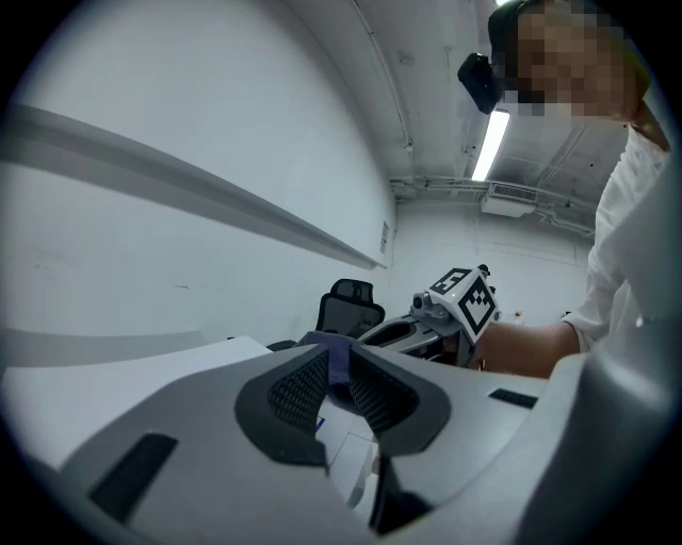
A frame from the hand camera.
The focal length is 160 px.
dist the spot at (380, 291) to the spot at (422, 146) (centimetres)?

about 258 cm

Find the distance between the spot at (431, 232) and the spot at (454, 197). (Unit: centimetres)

about 92 cm

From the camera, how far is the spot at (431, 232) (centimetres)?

about 299 cm

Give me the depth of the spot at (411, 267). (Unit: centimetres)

about 310 cm

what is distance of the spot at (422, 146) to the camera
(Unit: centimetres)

about 186 cm

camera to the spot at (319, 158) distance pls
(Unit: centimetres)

about 102 cm

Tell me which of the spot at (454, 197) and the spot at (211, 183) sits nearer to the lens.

the spot at (211, 183)

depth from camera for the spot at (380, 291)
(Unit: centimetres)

about 310 cm

